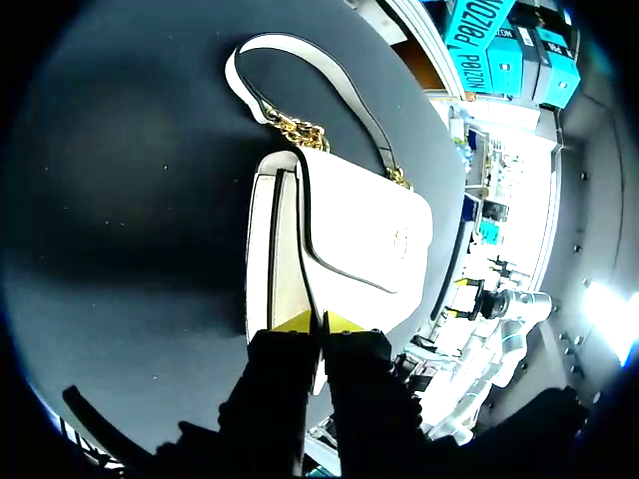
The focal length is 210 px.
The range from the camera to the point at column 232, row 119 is 0.103 meters.
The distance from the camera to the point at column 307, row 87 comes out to 0.129 meters.
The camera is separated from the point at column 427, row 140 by 0.307 meters.
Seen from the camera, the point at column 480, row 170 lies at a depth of 3.559 meters.
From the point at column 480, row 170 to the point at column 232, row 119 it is 5.265 meters.
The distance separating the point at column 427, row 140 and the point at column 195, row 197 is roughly 0.360 meters.
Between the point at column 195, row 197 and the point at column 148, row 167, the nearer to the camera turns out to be the point at column 148, row 167.
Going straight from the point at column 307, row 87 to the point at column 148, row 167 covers 0.121 meters.
